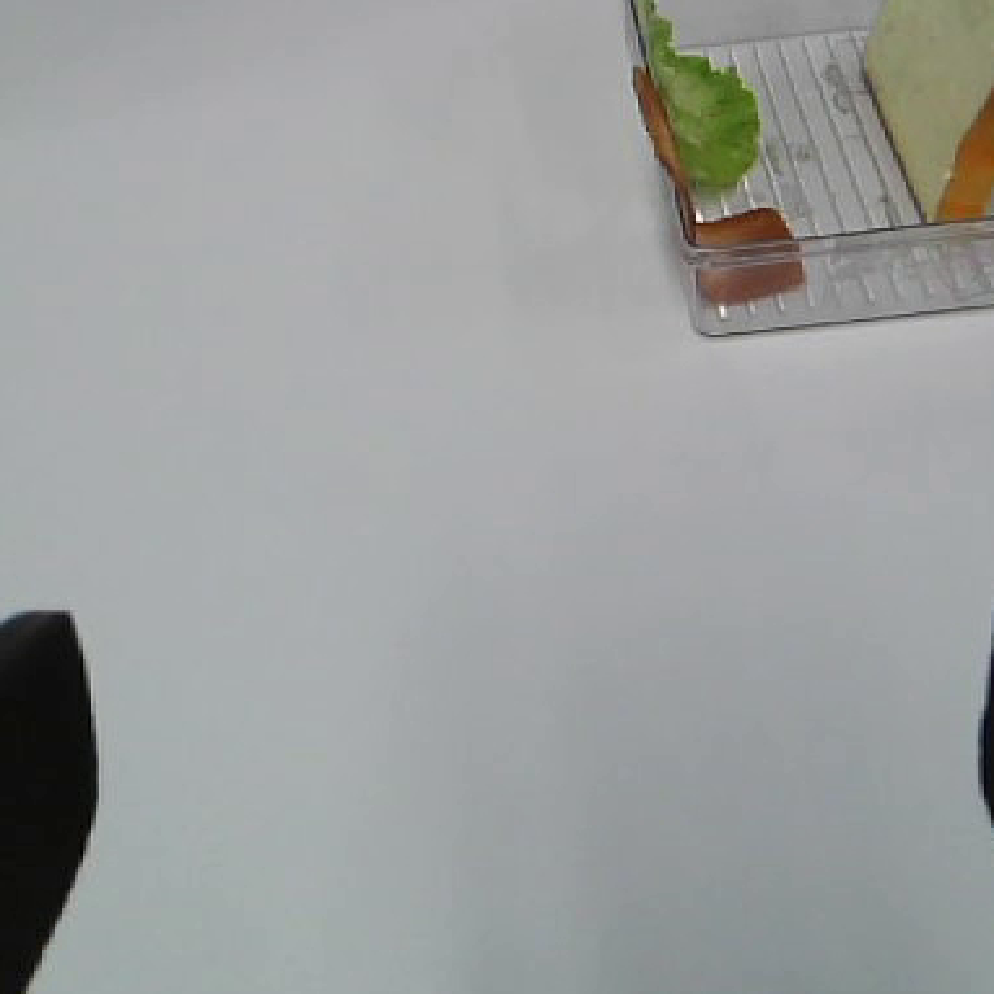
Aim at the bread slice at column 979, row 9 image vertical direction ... up
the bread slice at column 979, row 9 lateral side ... right
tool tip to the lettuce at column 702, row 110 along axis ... 39 centimetres
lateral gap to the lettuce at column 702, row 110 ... 7 centimetres right
